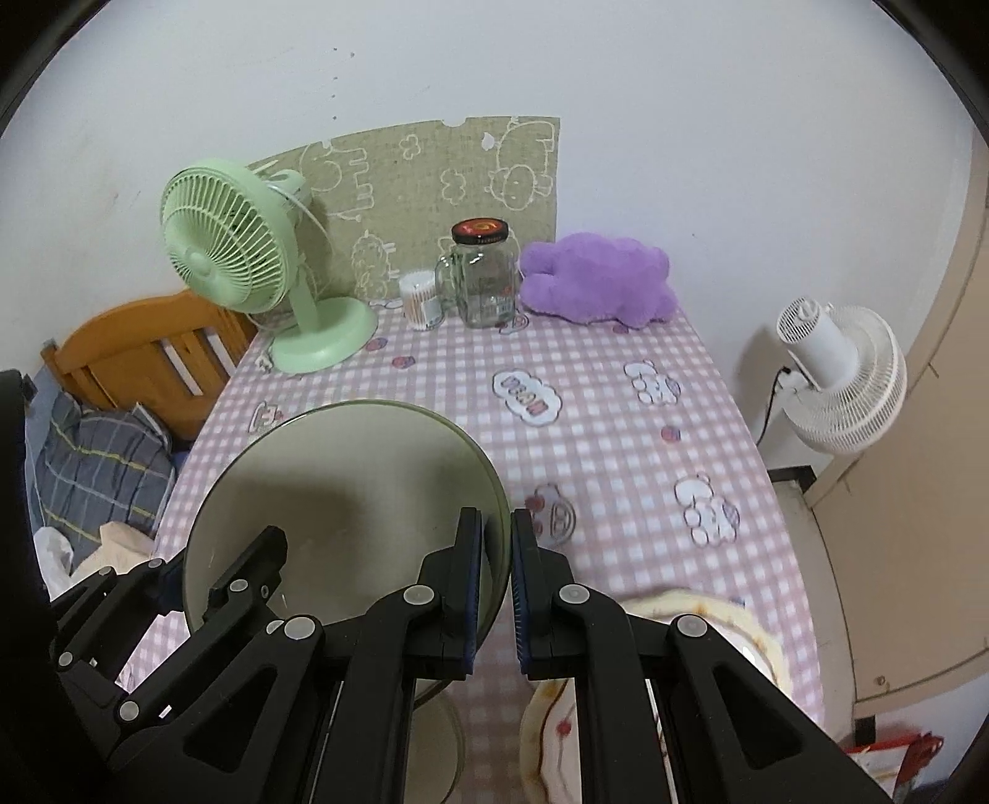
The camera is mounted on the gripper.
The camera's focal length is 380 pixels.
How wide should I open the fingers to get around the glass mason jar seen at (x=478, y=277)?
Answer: 4 inches
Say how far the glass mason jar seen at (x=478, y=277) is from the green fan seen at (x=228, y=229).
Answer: 12 inches
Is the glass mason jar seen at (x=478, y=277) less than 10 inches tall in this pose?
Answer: Yep
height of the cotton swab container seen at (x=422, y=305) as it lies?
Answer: 3 inches
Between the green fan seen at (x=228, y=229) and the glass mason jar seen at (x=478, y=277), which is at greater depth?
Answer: The glass mason jar
